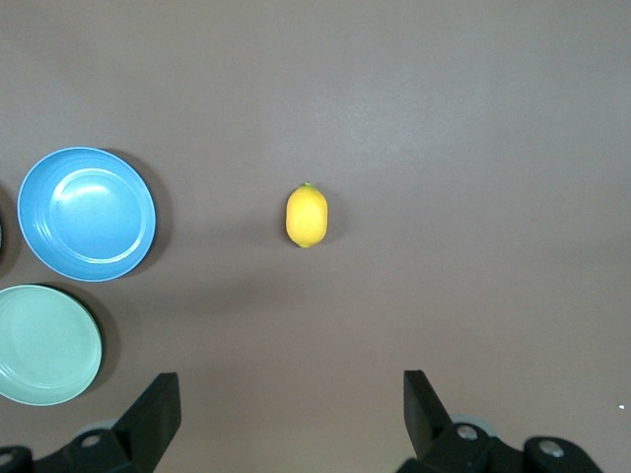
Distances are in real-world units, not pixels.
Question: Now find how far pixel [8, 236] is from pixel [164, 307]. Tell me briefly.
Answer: The Euclidean distance from pixel [164, 307] to pixel [8, 236] measures 26.1 cm.

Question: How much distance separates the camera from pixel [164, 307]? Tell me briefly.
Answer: From the lens, pixel [164, 307] is about 60.7 cm away.

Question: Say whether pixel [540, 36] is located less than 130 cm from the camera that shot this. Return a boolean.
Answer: True

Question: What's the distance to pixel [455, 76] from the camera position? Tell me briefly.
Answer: Pixel [455, 76] sits 55.0 cm from the camera.

